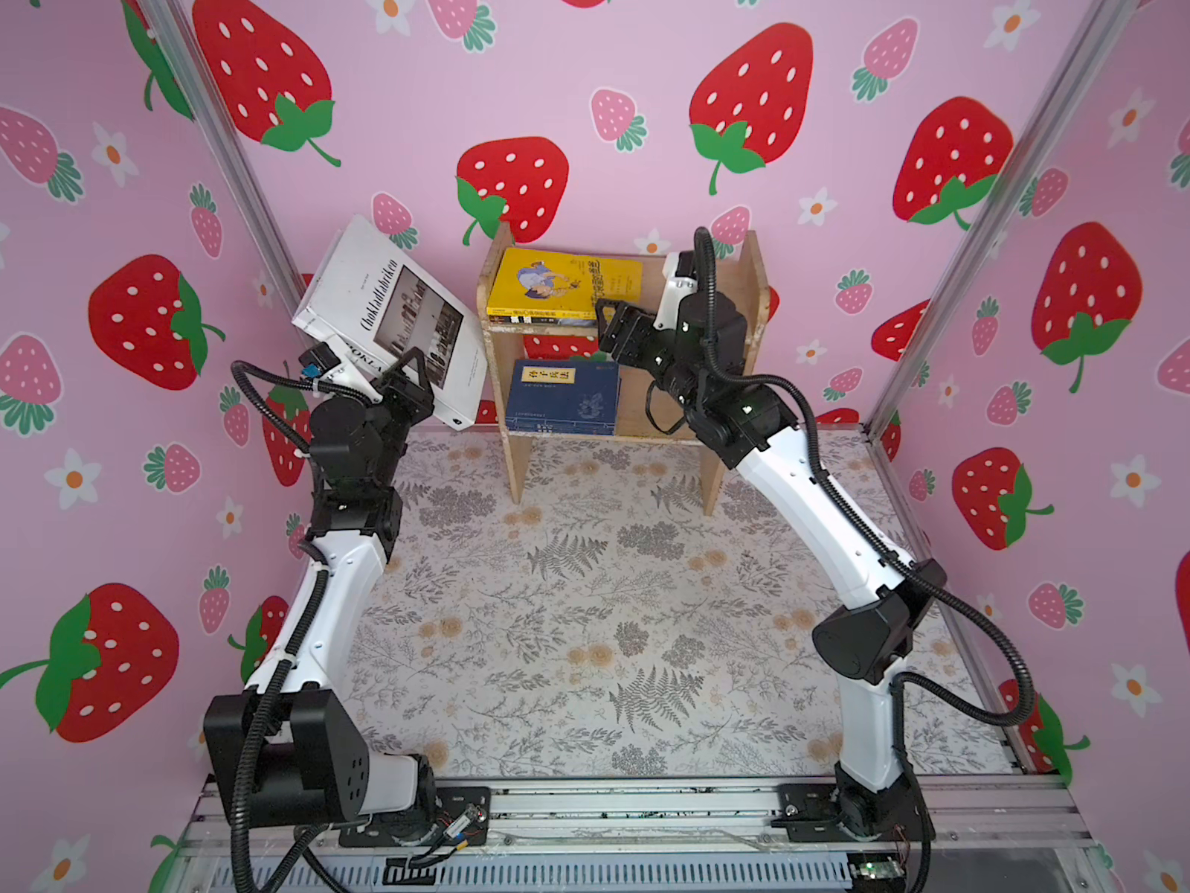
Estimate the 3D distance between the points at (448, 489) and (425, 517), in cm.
8.2
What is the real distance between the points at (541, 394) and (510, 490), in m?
0.238
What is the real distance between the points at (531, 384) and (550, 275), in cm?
20.1
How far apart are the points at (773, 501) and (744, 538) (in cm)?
52.3
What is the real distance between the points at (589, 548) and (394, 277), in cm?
57.3
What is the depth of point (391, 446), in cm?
64.2
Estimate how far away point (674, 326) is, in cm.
55.4
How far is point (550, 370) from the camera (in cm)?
95.4
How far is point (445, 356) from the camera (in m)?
0.769
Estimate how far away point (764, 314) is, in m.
0.738
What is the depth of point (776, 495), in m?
0.547
